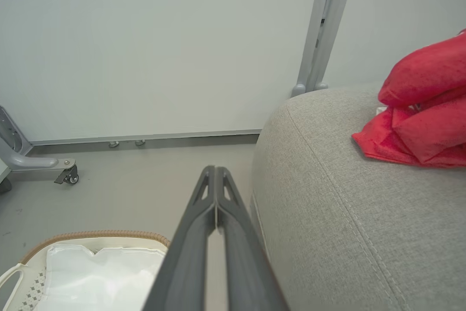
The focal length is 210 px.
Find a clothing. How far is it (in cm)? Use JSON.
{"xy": [428, 117], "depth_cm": 19.2}
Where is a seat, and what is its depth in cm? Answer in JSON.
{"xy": [342, 207], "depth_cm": 21.8}
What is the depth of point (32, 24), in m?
0.51
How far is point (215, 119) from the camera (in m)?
0.71
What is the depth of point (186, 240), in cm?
6.6
